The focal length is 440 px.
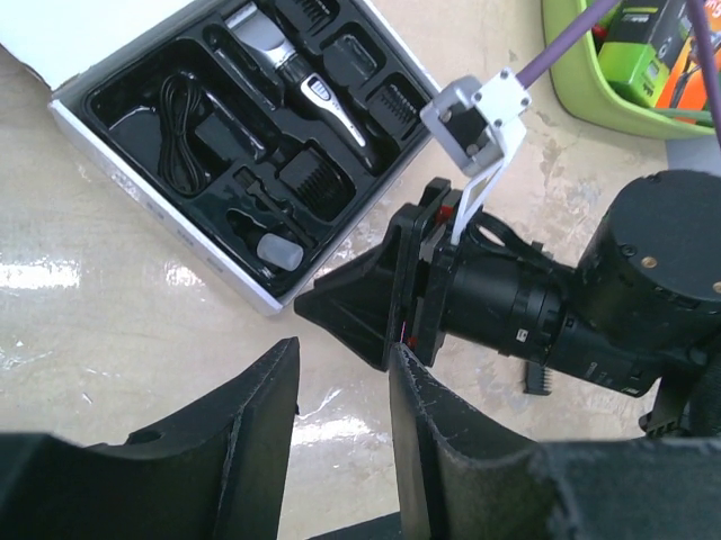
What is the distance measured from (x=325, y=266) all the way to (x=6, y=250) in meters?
0.244

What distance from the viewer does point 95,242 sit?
33.5cm

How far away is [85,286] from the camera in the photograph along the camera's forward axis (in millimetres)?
329

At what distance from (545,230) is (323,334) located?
0.333 meters

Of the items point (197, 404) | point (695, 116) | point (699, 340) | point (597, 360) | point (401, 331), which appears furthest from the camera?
point (695, 116)

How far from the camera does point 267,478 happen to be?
0.095 m

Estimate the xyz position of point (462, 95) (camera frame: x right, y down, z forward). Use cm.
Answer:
(4.1, -7.7, 18.9)

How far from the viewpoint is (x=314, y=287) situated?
0.941ft

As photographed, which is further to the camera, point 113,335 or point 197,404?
point 113,335

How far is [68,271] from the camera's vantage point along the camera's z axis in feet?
1.066

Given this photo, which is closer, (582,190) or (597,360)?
(597,360)

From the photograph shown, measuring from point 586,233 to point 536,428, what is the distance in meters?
0.274

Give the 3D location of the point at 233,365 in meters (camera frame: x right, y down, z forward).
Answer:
(-0.114, 0.078, 0.371)

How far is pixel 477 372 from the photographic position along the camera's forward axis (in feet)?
1.604

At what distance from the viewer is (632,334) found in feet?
0.596

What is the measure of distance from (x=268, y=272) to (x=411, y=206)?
0.503 ft

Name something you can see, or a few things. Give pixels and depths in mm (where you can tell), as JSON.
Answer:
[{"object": "black cord", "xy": [178, 107]}, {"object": "black-and-silver clipper", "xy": [302, 79], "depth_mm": 376}, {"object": "small clear cap", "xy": [279, 250]}]

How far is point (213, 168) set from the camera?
356 millimetres
